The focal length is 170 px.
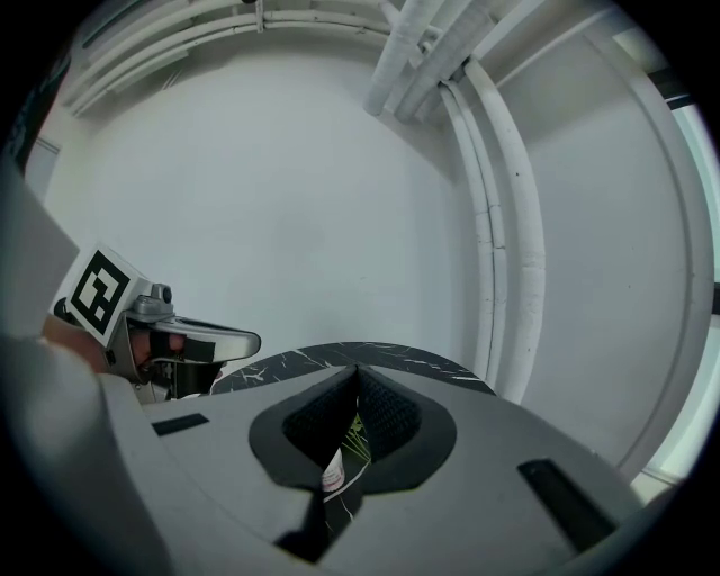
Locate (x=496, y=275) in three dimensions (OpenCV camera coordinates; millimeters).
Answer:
(502, -39, 525)

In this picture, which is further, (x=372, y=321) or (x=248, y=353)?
(x=372, y=321)

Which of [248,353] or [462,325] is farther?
[462,325]

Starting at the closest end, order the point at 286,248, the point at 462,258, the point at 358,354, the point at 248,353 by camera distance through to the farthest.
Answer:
the point at 248,353 < the point at 358,354 < the point at 286,248 < the point at 462,258

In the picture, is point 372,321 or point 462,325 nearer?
point 372,321

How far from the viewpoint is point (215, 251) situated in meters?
0.59

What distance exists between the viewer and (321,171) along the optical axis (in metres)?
0.69

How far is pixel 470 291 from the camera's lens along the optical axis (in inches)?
32.44

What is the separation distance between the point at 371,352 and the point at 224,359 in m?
0.56

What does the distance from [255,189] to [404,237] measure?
28.49 inches

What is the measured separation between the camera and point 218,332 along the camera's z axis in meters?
0.12

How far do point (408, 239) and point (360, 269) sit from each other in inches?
11.32

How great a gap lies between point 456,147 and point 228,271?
1363 millimetres

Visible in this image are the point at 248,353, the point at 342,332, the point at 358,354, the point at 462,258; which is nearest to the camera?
the point at 248,353

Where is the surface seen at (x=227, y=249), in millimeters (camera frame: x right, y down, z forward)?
(-562, -156, 612)

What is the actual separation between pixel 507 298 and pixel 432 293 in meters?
0.38

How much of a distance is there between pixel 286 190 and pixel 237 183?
0.23 meters

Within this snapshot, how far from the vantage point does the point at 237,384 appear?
41.1 centimetres

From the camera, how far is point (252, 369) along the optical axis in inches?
19.84

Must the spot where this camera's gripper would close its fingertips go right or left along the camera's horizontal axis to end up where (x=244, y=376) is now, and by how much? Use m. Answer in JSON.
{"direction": "left", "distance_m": 0.372}

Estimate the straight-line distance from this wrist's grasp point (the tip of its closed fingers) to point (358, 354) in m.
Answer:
0.54

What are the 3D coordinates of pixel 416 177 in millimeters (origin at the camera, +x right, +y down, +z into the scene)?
(307, -586, 801)

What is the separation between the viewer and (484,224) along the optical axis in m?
0.54

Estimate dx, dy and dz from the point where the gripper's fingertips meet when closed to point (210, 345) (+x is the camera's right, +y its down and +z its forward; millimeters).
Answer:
(-116, -3, 4)

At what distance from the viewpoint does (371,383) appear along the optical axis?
0.09 m

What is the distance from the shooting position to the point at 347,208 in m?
0.73

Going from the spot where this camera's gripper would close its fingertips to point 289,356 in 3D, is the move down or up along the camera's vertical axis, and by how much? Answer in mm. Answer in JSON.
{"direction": "down", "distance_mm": 227}
